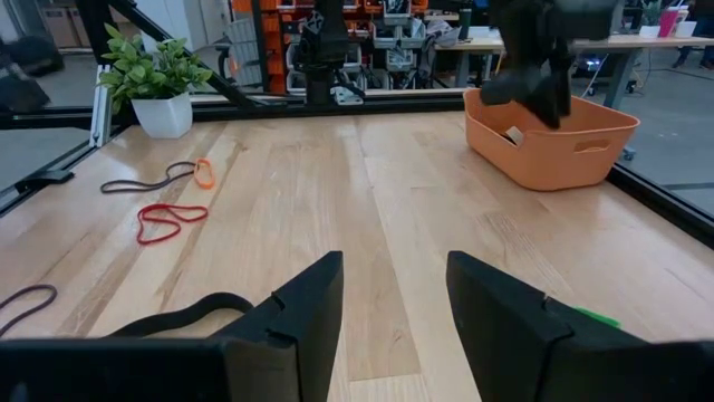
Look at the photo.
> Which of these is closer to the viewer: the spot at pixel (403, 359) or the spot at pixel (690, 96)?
The spot at pixel (403, 359)
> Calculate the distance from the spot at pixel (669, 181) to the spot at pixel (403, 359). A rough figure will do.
2772 mm
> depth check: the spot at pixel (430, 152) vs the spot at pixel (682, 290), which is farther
The spot at pixel (430, 152)
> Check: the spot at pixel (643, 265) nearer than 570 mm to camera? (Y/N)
Y
